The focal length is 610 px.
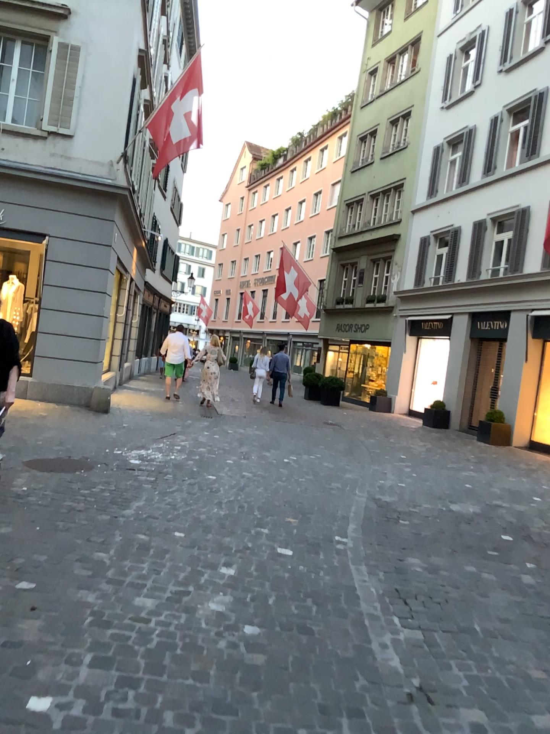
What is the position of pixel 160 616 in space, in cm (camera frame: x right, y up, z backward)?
(-55, -124, -293)

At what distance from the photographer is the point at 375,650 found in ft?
9.73

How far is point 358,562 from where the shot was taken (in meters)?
4.30

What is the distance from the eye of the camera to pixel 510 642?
3.27 metres

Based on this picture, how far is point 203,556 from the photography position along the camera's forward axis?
3881 mm

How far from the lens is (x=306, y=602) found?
3424 mm

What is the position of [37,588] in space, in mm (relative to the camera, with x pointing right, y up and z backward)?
(-1180, -1140, -3029)

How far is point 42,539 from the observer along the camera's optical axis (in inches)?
147

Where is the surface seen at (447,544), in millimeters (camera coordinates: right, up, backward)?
(1422, -1526, -4996)

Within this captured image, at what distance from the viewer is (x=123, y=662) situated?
2467 mm

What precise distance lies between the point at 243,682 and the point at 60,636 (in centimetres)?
80

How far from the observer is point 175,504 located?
4980 mm

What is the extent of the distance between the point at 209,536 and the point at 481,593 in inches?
73.5

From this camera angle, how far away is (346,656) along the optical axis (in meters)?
2.86
